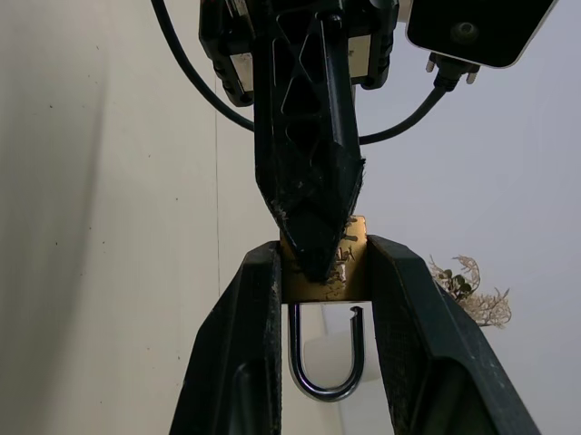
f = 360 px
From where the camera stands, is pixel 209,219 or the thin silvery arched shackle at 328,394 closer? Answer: the thin silvery arched shackle at 328,394
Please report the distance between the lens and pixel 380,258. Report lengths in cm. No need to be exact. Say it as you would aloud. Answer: nine centimetres
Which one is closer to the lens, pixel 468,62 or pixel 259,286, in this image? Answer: pixel 259,286
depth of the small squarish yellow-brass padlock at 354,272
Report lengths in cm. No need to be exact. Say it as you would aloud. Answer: nine centimetres
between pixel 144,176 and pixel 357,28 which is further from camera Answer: pixel 144,176
